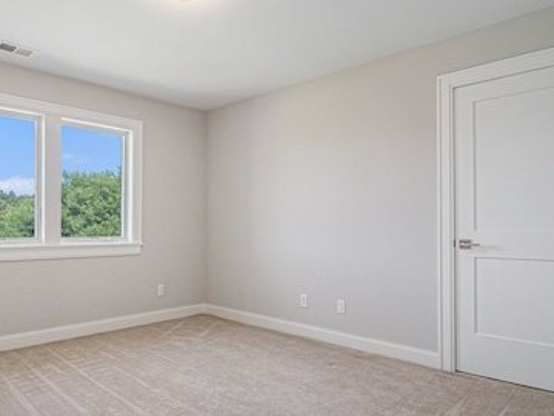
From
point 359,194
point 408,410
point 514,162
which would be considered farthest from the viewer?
point 359,194

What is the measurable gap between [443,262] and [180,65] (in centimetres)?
271

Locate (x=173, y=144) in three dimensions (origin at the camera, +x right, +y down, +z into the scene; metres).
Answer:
(-1.23, -0.74, 5.04)

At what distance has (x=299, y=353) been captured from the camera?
377 centimetres

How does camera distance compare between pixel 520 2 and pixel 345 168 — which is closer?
pixel 520 2

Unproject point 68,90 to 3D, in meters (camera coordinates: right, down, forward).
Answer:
(-2.02, -1.14, 4.08)

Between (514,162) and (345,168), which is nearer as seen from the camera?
(514,162)

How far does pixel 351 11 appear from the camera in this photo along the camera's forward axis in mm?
3047

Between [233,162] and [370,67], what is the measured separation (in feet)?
6.06

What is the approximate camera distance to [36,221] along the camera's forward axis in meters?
3.90

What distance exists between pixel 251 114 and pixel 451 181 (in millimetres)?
2271

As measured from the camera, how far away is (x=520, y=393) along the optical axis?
119 inches

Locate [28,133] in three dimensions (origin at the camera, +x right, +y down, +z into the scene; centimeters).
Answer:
(-232, -70, 388)

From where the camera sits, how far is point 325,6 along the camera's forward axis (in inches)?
117

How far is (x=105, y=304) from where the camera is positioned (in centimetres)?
431

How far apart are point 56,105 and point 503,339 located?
4.16 meters

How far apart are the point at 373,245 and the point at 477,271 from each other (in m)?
0.84

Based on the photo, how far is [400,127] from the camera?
150 inches

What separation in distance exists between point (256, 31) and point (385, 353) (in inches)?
109

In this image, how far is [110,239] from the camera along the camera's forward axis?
14.7 ft

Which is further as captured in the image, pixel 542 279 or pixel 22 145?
pixel 22 145

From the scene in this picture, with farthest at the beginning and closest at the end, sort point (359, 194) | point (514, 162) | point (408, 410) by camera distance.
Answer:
point (359, 194), point (514, 162), point (408, 410)

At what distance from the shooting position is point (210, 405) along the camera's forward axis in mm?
2606
